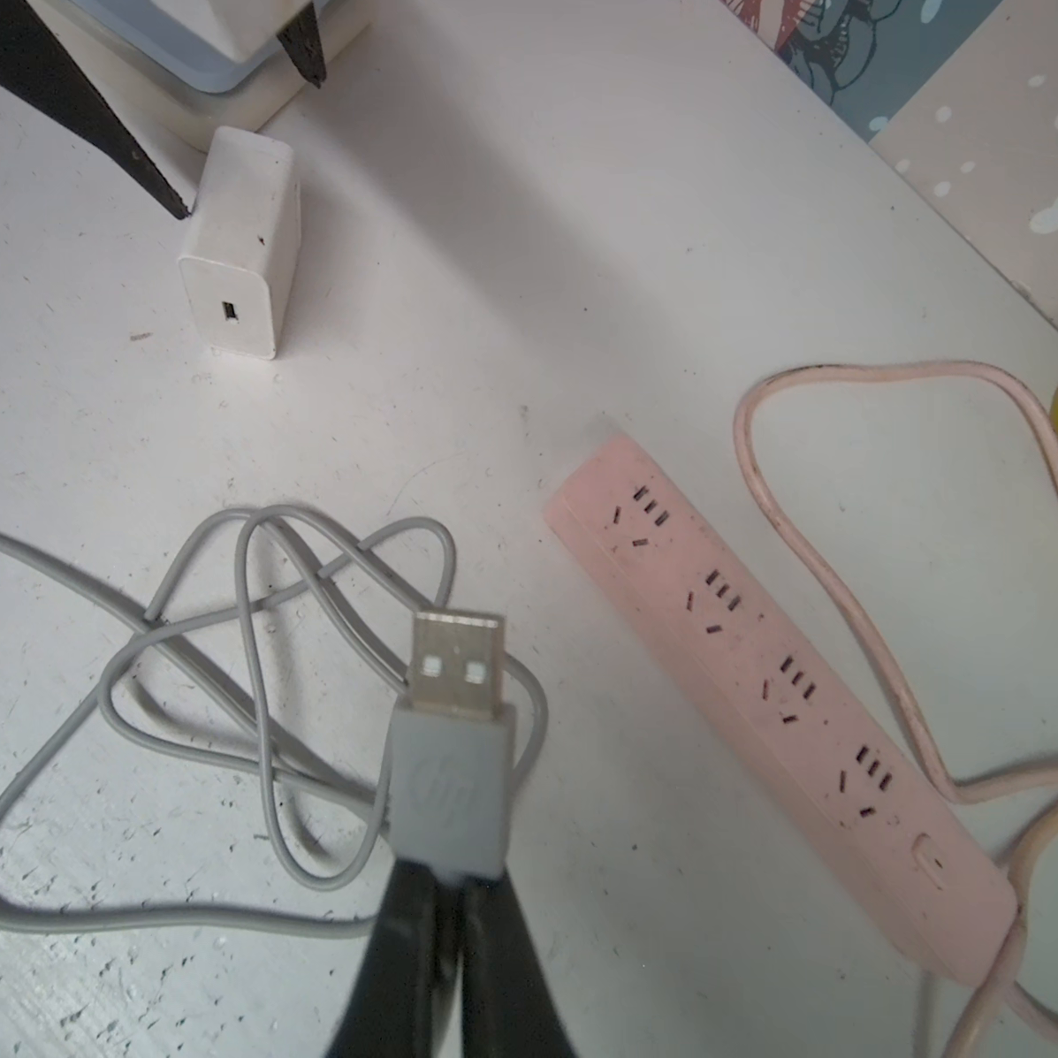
**Question:** Is the pink power strip's width under 3 cm? Reply YES or NO.
**Answer:** NO.

